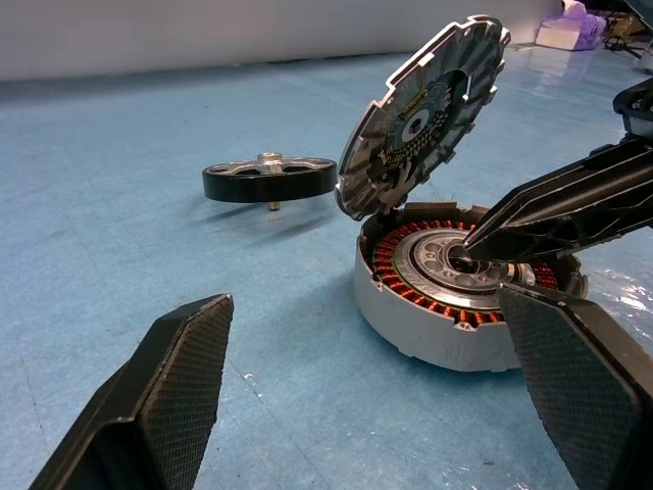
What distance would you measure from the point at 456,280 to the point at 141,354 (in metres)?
0.123

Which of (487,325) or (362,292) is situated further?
(362,292)

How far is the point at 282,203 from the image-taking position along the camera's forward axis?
0.896 feet

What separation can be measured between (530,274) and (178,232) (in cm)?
18.8

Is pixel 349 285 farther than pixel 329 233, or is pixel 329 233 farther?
pixel 329 233

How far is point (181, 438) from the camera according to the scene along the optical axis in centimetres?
7.1

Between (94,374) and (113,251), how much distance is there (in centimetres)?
8.3

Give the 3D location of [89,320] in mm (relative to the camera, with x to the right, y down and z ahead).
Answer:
(-106, 32, 178)

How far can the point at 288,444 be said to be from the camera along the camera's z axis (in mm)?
136

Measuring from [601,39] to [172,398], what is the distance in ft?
3.950

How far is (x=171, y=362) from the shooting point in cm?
7.0

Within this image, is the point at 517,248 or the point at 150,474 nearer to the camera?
the point at 150,474

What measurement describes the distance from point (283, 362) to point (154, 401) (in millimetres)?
104

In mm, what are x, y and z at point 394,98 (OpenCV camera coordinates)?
(23, -50, 134)

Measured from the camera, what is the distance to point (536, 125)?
1.474 ft

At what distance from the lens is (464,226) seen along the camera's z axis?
0.665ft

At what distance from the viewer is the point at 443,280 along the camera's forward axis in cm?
16.1

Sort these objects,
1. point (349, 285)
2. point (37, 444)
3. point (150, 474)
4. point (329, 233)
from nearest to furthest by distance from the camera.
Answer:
1. point (150, 474)
2. point (37, 444)
3. point (349, 285)
4. point (329, 233)

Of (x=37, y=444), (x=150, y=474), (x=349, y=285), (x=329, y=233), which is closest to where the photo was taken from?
(x=150, y=474)

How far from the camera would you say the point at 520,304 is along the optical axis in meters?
0.087

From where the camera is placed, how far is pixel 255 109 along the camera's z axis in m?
0.427

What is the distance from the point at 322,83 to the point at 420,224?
1.289 feet

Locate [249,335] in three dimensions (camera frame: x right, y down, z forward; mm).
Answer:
(-34, 38, 176)
